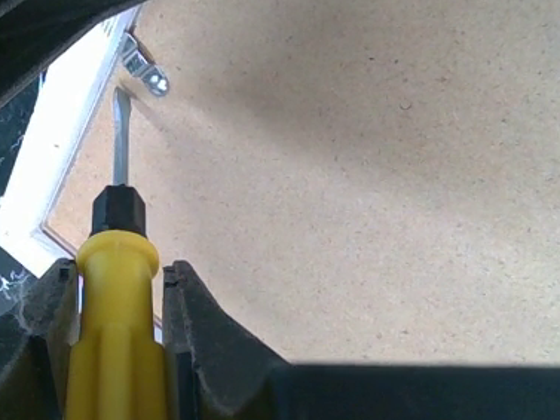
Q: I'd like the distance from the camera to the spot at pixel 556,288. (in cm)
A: Looks like 17.6 centimeters.
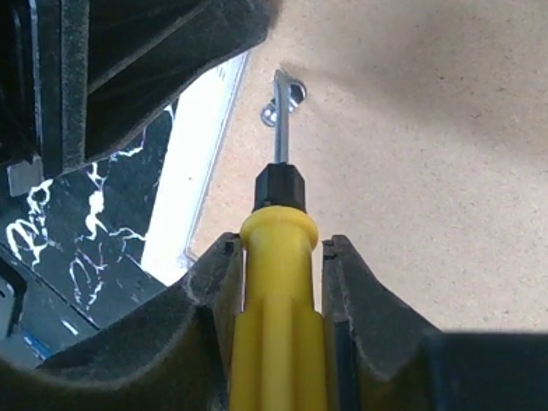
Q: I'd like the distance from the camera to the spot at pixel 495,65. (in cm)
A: Looks like 16.1 centimeters.
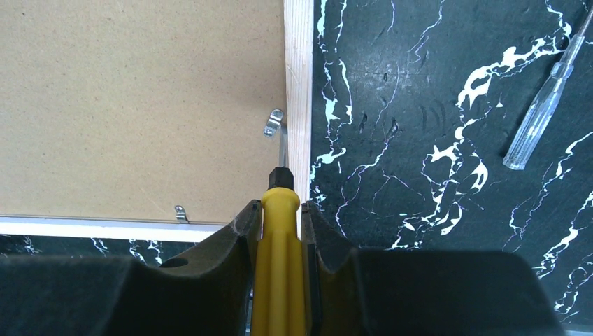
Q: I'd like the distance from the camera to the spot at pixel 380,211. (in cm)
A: Looks like 25.6 centimeters.
